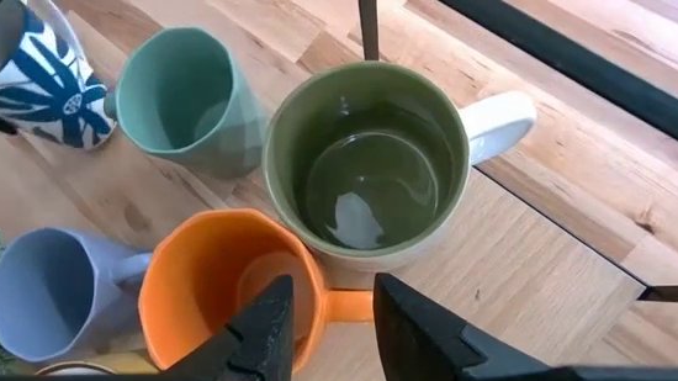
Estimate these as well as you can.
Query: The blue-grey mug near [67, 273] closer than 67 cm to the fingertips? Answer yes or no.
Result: Yes.
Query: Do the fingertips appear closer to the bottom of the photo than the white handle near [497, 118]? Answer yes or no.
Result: Yes.
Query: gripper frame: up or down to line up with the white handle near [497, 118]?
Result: Up.
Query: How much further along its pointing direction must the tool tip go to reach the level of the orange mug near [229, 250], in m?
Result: 0.117 m.
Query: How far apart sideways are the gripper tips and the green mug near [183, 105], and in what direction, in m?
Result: Left: 0.105 m.
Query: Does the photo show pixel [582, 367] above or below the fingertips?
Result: Below.
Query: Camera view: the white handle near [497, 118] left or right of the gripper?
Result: Right.
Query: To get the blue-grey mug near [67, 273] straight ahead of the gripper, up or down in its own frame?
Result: Down.
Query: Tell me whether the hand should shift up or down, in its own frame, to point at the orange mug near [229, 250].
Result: Down.
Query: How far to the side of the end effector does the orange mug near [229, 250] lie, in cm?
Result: Left: 5.1 cm.
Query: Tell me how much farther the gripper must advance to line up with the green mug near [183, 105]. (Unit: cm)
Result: 24.2 cm.
